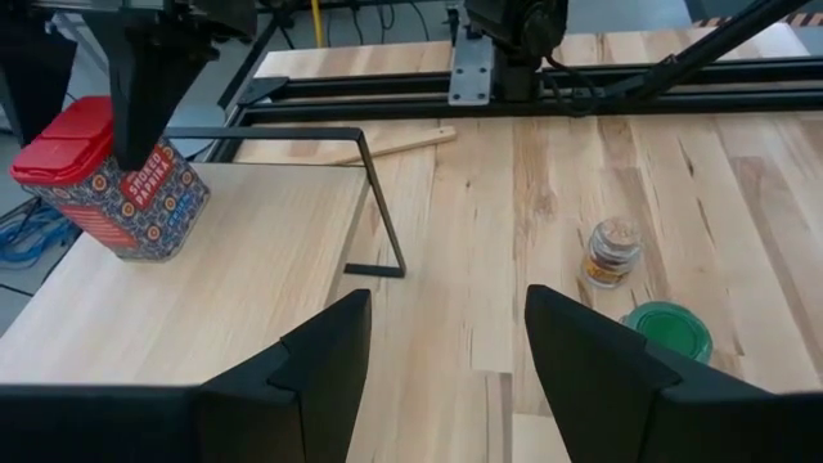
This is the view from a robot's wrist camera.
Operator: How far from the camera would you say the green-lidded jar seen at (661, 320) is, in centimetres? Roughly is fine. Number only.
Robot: 25
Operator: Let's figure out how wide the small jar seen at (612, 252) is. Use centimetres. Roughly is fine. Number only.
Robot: 4
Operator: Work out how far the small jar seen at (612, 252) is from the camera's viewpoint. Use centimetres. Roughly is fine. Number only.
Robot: 34
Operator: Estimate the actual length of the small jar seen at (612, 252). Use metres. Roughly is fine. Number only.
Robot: 0.07
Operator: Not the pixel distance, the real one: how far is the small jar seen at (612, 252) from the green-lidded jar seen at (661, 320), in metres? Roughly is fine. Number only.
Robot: 0.09
